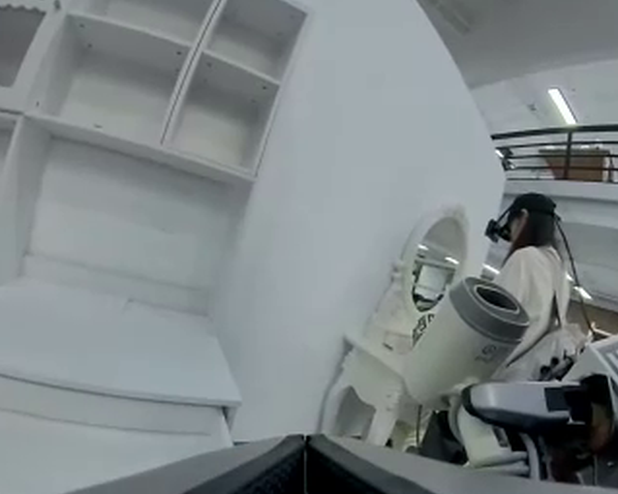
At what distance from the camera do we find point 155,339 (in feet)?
2.358

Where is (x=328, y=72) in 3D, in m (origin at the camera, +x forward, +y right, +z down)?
(1.200, 0.085, -0.755)

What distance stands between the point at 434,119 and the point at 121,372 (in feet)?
5.799

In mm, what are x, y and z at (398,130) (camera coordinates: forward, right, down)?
(1410, 438, -584)

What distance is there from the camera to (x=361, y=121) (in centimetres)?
130.6

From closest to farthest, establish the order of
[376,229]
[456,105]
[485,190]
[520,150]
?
[376,229] → [456,105] → [485,190] → [520,150]

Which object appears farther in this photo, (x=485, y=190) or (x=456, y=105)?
(x=485, y=190)

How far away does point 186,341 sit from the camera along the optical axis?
0.774 m

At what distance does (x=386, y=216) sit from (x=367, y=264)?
260 millimetres

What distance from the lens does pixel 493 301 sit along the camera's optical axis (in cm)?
23.3

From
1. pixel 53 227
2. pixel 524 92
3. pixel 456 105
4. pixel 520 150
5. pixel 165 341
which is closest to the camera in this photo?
pixel 165 341

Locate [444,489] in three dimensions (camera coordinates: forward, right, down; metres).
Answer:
(0.057, 0.036, 0.062)

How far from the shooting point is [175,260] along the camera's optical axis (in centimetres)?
102.1

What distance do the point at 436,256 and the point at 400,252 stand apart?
0.392 metres

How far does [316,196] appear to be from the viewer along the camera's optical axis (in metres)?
1.249

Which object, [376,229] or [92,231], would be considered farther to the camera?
[376,229]

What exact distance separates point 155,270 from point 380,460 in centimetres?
108.3

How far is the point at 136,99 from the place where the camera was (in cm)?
90.4

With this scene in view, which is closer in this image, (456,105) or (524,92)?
(456,105)

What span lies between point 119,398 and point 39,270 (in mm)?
691

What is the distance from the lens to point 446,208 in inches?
62.69

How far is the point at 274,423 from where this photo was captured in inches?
50.46

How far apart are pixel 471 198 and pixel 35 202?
2179mm
